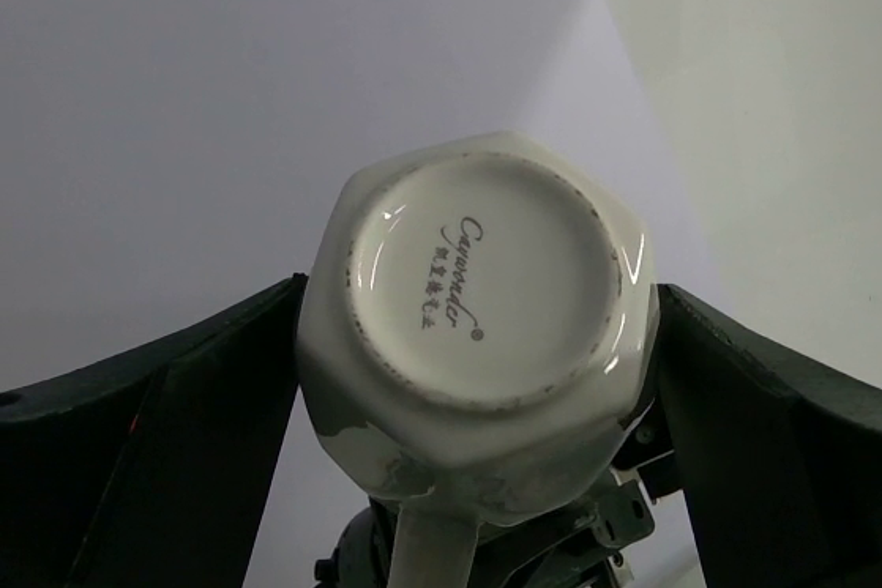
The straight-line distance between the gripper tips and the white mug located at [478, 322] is 0.050 meters.
